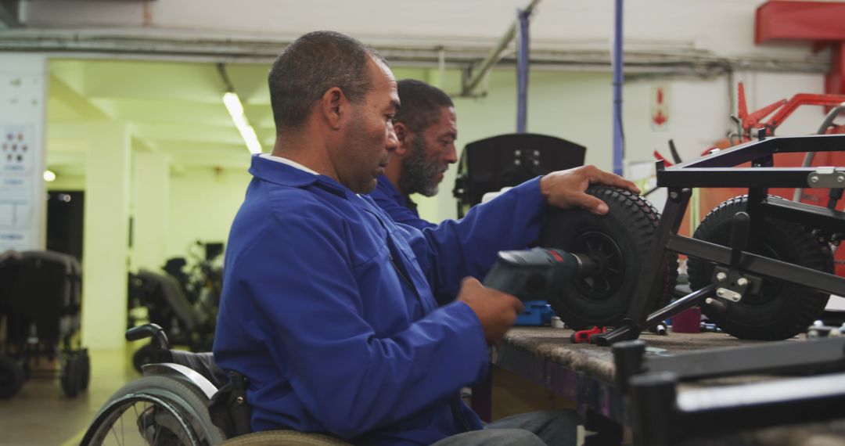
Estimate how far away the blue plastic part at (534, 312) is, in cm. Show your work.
Opposite edges: (518, 314), (554, 314)
Physical span ≈ 7.9 cm
Span in pixels = 554 − 518 = 36 px
Focal length ≈ 760 px
Distance = focal length × physical span ÷ span in pixels = 760 × 7.9 ÷ 36 = 166.8 cm
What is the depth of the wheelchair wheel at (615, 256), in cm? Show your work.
Opposite edges: (604, 185), (604, 327)
Physical span ≈ 22.5 cm
Span in pixels = 327 − 185 = 142 px
Distance = focal length × physical span ÷ span in pixels = 760 × 22.5 ÷ 142 = 120.4 cm
